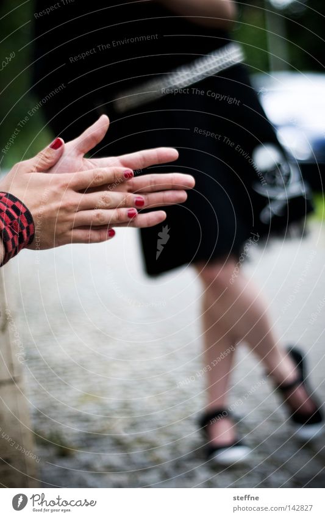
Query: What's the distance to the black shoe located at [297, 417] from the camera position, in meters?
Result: 1.92 m
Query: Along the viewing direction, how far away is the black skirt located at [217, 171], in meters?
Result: 1.84 m
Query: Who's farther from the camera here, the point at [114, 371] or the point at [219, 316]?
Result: the point at [114, 371]
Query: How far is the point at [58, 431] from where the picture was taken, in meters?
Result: 1.95 m
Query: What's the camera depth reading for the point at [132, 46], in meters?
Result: 1.74 m
